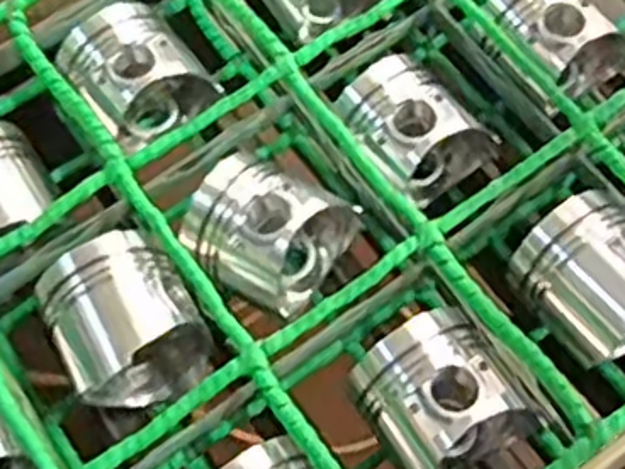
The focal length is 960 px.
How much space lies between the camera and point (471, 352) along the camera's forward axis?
0.580m

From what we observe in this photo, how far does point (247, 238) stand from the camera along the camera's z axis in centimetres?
60.3

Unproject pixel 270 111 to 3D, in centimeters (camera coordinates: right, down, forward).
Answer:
(-2.9, -8.7, 67.9)

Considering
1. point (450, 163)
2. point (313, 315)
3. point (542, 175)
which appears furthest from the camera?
point (450, 163)

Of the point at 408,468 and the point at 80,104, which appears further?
the point at 80,104

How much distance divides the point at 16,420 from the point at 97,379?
0.166 feet

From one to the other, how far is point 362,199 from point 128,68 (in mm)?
185

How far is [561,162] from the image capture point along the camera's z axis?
0.636m

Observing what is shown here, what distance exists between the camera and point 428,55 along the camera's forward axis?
754mm

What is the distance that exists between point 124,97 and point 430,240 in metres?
0.239

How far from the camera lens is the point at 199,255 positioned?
0.623m

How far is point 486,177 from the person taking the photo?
702 millimetres

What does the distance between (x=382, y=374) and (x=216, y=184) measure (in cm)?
16.7

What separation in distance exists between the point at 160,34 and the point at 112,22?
4.3cm

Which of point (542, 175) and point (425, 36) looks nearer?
point (542, 175)

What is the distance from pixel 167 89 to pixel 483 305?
12.00 inches

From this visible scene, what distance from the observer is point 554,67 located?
667 millimetres

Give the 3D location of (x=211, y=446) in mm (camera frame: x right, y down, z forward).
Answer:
(-66, 139, 643)

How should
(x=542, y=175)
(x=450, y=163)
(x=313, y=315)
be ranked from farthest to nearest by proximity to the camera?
(x=450, y=163), (x=542, y=175), (x=313, y=315)

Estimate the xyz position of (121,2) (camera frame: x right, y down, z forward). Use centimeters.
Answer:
(-13.8, -16.8, 69.9)

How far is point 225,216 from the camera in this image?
0.632 m

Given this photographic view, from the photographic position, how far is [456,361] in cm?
58.1
